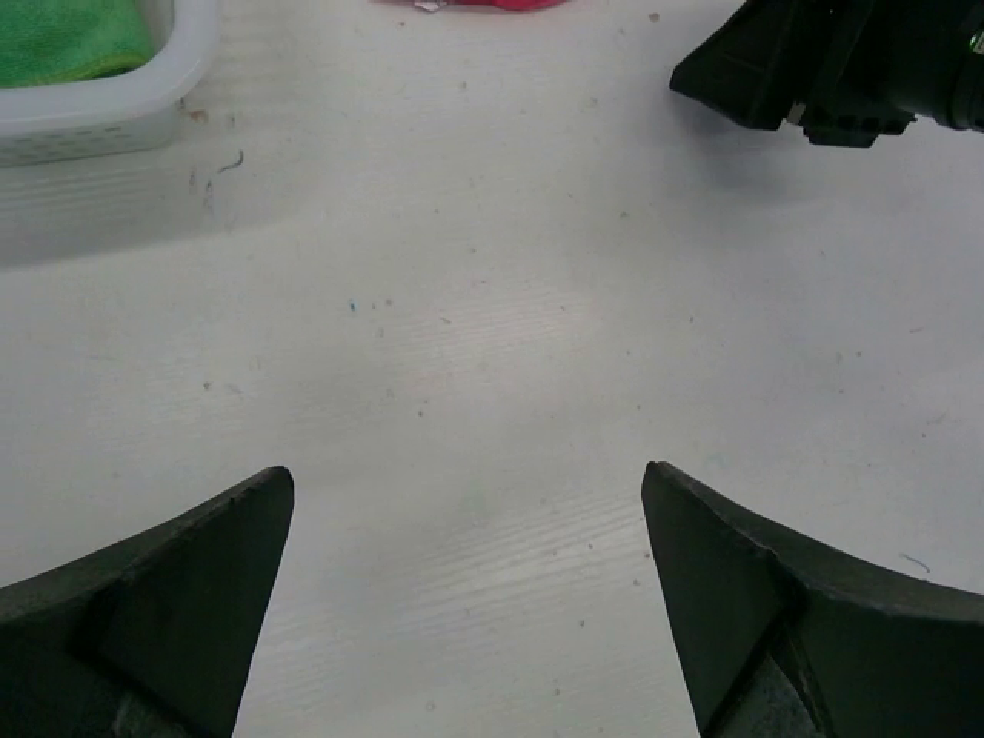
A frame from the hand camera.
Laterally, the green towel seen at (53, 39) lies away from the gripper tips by 16.0 centimetres left.
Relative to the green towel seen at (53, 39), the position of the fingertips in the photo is lower.
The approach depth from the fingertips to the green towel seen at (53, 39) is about 16.4 centimetres.
